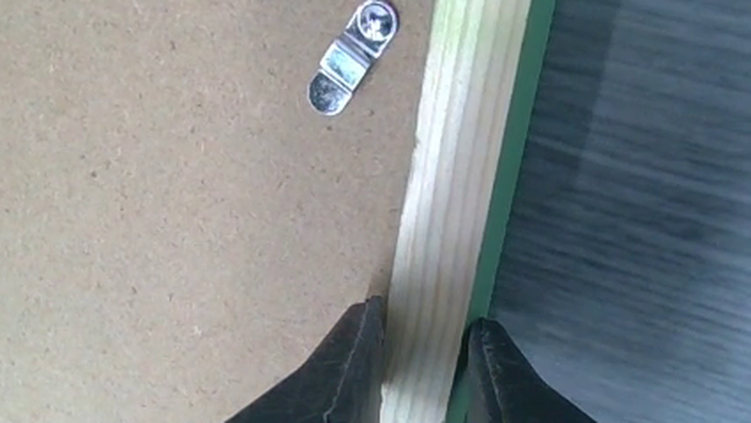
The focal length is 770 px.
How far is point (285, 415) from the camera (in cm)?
8.8
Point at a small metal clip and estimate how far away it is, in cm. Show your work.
Position in the image: (356, 50)
Opposite edges: (314, 108), (388, 2)
Apparent size = √((388 - 314)² + (108 - 2)²) = 129 px
True size ≈ 2.5 cm
Depth = focal length · true size / apparent size = 770 · 2.5 / 129 = 14.9 cm
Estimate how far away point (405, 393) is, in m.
0.10
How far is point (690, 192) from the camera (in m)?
0.14
